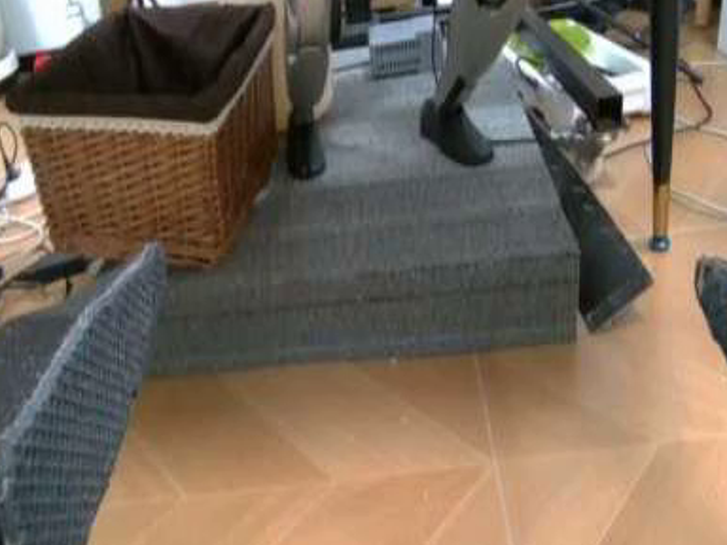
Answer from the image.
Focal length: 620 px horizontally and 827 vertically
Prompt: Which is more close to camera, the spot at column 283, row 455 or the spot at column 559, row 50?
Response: Between the spot at column 283, row 455 and the spot at column 559, row 50, the one that comes first in depth is the spot at column 283, row 455.

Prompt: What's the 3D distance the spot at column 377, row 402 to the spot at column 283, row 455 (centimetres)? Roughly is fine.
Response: The vector from the spot at column 377, row 402 to the spot at column 283, row 455 has a length of 14 centimeters.

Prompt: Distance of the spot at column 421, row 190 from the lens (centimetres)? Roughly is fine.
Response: The z-distance from the camera to the spot at column 421, row 190 is 106 centimeters.

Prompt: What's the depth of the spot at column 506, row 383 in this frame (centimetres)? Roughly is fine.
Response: From where the picture was taken, the spot at column 506, row 383 is about 86 centimeters away.

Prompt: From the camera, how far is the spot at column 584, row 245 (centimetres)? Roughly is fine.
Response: In camera coordinates, the spot at column 584, row 245 has a depth of 97 centimeters.

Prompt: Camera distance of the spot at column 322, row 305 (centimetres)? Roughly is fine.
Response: Along the camera's viewing axis, the spot at column 322, row 305 is 91 centimeters out.

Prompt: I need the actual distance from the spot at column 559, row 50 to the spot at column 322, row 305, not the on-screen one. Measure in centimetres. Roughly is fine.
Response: The distance of the spot at column 559, row 50 from the spot at column 322, row 305 is about 84 centimeters.

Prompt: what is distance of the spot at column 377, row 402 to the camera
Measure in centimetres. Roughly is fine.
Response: The spot at column 377, row 402 lies at roughly 87 centimeters from the camera.

